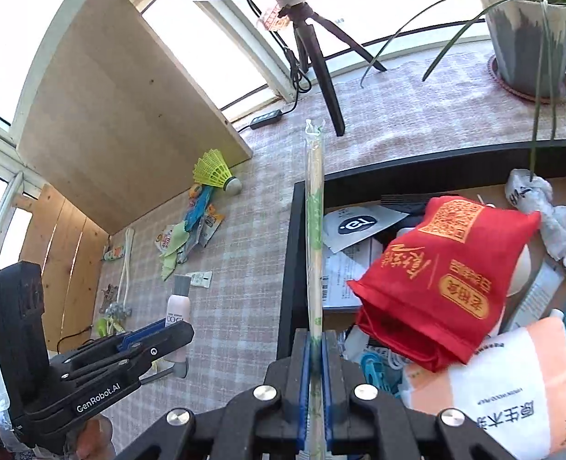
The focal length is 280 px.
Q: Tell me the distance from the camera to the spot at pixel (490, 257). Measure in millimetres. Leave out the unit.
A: 122
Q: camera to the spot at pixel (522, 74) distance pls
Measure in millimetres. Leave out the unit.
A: 206
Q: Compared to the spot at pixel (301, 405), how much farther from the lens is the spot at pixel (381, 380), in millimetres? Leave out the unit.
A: 112
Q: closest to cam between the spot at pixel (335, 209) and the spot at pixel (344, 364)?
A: spot at pixel (344, 364)
